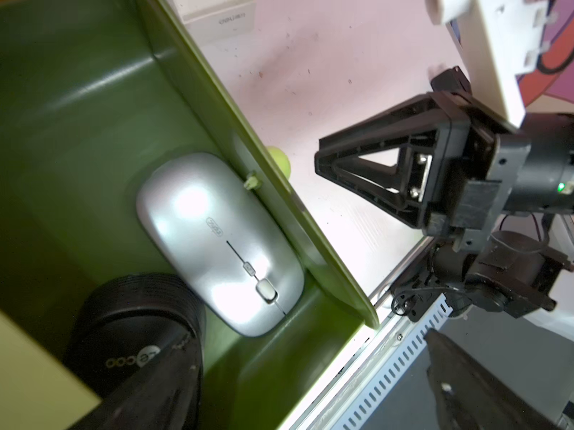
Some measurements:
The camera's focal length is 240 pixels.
Looking at the image, is the silver oval plastic mouse at pixel column 213, row 230 situated on the gripper's left or right? left
Tell me the along-axis distance from the gripper's tips to the silver oval plastic mouse at pixel column 213, row 230. Report lengths in cm. Just the number. 7.3
How much higher or lower than the tool line is the silver oval plastic mouse at pixel column 213, row 230, as seen by the wrist camera in cm? Just the number. Use signs: + is down. -0.7
